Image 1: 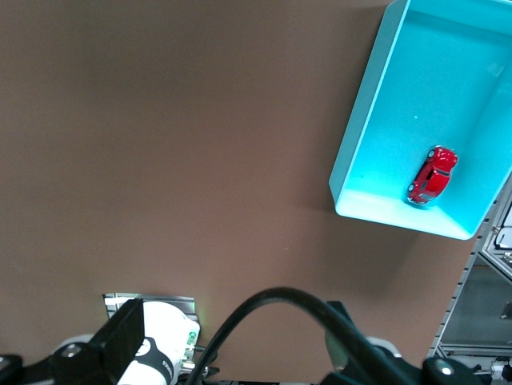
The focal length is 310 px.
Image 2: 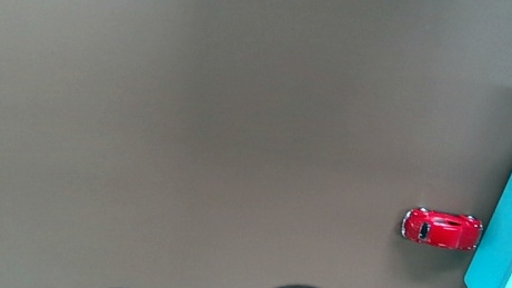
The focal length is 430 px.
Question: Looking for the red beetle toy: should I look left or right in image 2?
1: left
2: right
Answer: 2

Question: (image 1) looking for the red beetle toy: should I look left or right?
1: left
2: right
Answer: 2

